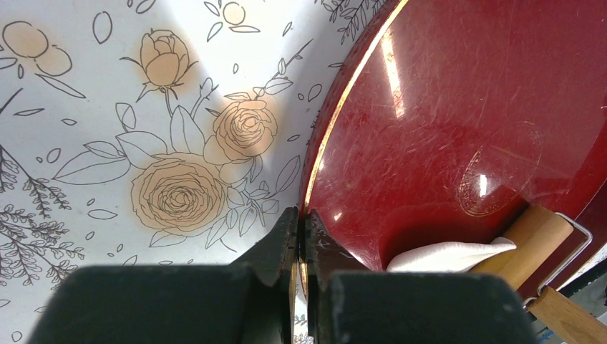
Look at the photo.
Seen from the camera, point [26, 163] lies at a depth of 10.8 centimetres.
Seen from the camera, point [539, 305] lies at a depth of 21.3 centimetres.
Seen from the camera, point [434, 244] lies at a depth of 18.8 centimetres.
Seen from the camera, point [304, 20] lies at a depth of 11.9 centimetres.
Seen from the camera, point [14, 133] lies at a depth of 10.2 centimetres.
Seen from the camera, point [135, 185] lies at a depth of 12.5 centimetres.
